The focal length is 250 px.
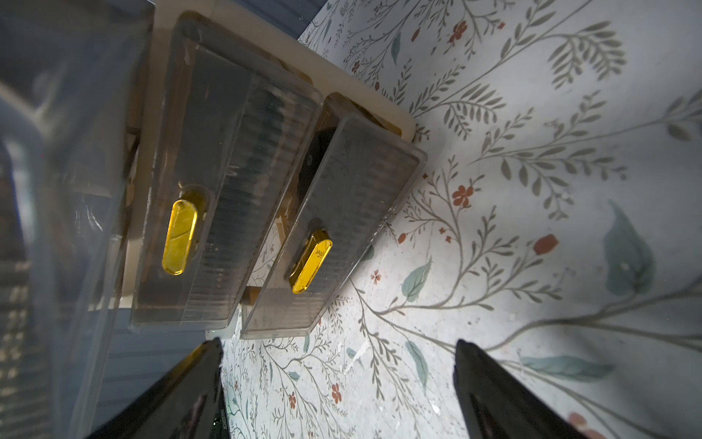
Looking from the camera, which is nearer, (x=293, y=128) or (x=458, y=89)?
(x=293, y=128)

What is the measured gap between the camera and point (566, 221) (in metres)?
0.105

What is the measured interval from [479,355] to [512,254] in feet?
0.182

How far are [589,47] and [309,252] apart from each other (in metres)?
0.169

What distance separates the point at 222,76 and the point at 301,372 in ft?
0.861

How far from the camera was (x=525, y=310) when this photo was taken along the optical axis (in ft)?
0.365

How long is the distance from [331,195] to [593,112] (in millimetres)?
125

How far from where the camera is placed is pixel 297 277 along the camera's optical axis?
0.168m

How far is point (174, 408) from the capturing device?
0.066 meters

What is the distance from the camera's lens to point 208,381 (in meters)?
0.082

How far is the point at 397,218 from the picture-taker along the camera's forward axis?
18.8 cm

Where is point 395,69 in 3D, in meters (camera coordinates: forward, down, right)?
(0.226, -0.124, 0.051)

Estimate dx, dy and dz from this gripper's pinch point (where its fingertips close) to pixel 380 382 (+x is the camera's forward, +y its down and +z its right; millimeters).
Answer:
(77, 58, 27)

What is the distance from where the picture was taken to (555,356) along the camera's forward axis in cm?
10.0

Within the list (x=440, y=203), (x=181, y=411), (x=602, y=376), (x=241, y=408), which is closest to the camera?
(x=181, y=411)

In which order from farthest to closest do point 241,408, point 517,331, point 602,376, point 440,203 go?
point 241,408 → point 440,203 → point 517,331 → point 602,376

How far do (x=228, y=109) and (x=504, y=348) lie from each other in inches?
6.31

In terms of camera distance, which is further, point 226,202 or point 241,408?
point 241,408

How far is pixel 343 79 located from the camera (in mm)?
144

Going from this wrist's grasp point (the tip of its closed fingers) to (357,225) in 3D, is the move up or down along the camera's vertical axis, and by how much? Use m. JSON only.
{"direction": "up", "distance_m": 0.044}

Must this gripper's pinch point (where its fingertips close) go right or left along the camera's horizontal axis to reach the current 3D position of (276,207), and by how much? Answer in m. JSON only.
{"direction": "left", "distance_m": 0.037}

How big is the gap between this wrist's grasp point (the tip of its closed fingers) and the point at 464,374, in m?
0.049

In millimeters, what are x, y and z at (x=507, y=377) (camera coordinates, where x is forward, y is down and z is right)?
(75, 46, 51)

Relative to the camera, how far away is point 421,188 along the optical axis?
175 mm

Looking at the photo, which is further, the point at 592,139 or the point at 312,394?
the point at 312,394

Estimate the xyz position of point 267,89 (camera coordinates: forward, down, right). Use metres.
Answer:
(0.107, -0.051, -0.032)

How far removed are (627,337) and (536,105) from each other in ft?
0.324
